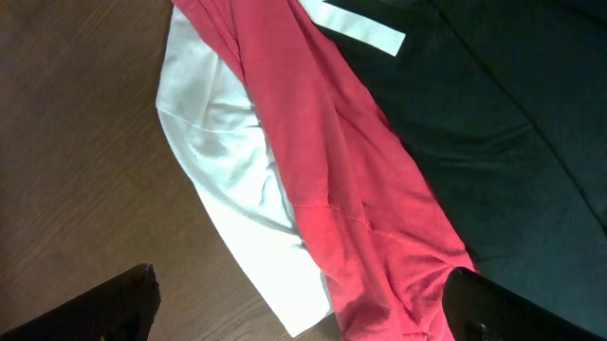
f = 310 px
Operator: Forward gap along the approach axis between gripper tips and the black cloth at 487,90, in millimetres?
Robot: It's 131 millimetres.
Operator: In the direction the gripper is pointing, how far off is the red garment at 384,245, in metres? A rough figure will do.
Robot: Still 0.11 metres.
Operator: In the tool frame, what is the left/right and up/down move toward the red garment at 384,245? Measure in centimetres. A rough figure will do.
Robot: Go 6 centimetres right and 7 centimetres down.
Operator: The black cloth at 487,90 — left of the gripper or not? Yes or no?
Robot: No.
